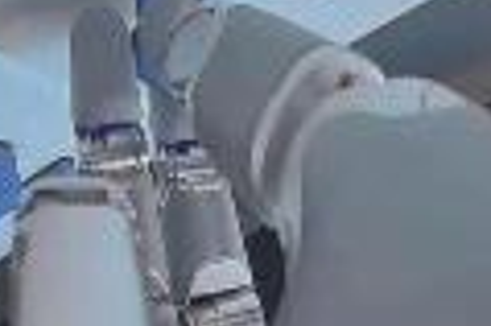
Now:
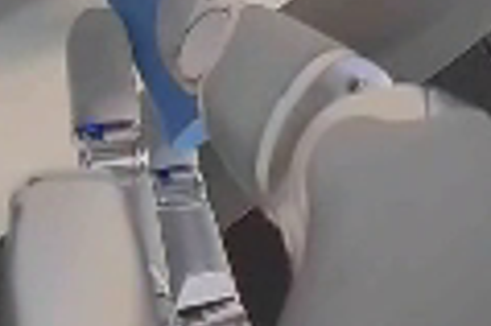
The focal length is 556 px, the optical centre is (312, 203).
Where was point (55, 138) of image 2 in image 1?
hidden
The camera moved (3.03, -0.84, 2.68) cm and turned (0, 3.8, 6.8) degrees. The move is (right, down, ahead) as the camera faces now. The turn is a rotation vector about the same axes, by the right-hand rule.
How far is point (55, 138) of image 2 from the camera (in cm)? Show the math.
Same point in image 1: hidden, so can't triangulate
Estimated depth ≈ 19.4 cm
